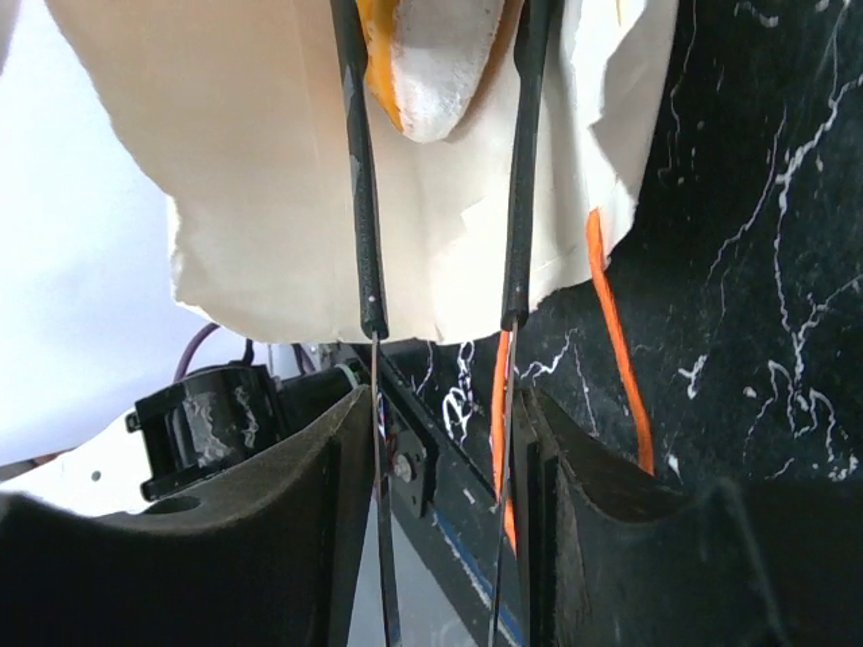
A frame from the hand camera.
How far is the paper bag @ [216, 77] displaced sideways from the gripper fingers? Use millimeters.

69 to the left

What's the approach distance from the fingertips to the paper bag @ [216, 77]? Use millimeters. Digits only.

91

